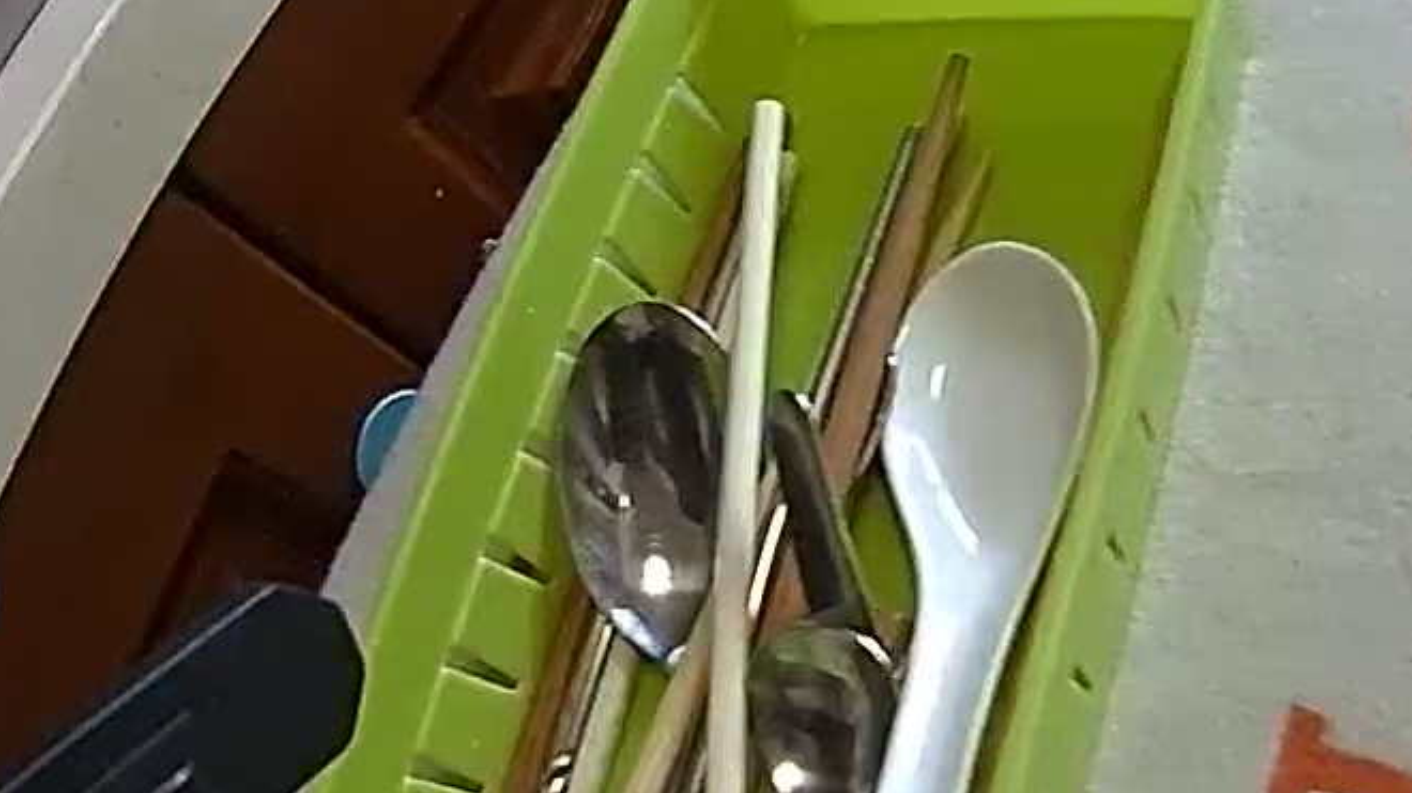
<question>For an arm entering from the right edge of the camera's view, which of the metal spoon near (647, 379) or the white ceramic spoon near (991, 360) is first in line?</question>
<answer>the white ceramic spoon</answer>
<question>To avoid crossing, the arm entering from the image's right edge should take which object, the white ceramic spoon near (991, 360) or the metal spoon near (647, 379)?</question>
<answer>the white ceramic spoon</answer>
